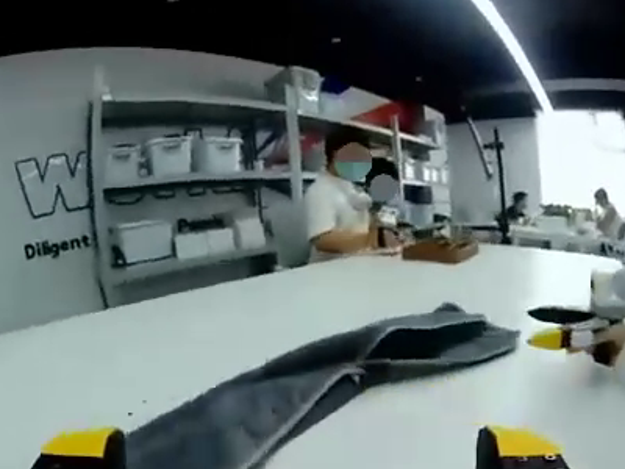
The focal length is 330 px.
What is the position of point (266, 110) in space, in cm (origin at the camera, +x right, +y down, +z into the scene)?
(-35.9, -101.9, 255.5)

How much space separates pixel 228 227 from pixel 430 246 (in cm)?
197.7

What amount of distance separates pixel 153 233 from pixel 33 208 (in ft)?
3.312

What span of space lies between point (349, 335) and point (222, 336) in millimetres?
298

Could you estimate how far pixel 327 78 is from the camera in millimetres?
3889

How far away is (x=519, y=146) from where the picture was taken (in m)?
4.840

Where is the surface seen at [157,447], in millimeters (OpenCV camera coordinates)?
(-146, 194, 237)

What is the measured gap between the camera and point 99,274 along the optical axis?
7.027ft

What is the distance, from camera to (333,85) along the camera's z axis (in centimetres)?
396.6

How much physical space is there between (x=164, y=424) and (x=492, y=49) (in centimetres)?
445.1

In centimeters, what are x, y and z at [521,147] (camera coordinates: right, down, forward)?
(360.2, -164.5, 482.9)

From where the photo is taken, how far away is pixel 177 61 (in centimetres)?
254.8

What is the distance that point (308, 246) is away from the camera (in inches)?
68.66

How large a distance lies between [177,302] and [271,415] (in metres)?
0.659

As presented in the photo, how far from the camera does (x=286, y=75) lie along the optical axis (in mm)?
2747

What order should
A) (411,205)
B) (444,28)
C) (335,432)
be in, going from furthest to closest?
(411,205), (444,28), (335,432)

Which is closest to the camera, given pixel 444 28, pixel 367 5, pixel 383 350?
pixel 383 350

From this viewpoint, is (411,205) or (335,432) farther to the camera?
(411,205)

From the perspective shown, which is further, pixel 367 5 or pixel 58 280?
pixel 367 5

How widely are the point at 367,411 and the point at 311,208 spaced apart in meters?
1.296

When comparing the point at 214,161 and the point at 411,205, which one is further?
the point at 411,205

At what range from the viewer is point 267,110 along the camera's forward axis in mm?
2555

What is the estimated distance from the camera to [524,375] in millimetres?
362
